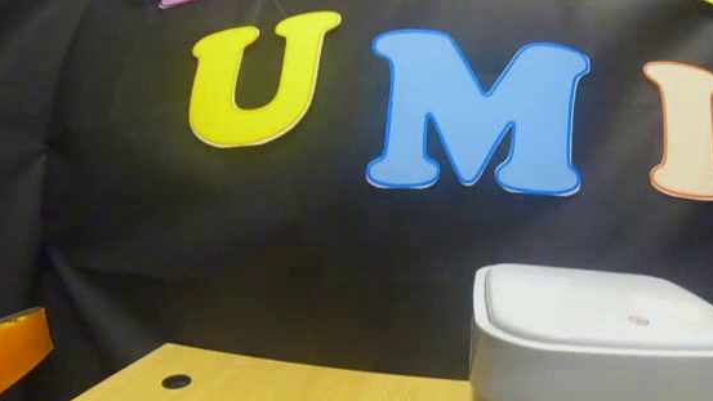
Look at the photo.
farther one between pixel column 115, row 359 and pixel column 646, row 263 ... Pixel column 115, row 359
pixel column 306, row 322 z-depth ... 0.679 m
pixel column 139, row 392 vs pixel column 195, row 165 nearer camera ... Pixel column 139, row 392
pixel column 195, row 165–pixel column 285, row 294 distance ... 0.315 m
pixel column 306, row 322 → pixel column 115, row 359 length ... 0.469 m
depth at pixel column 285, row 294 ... 0.685 m
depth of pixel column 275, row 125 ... 0.683 m
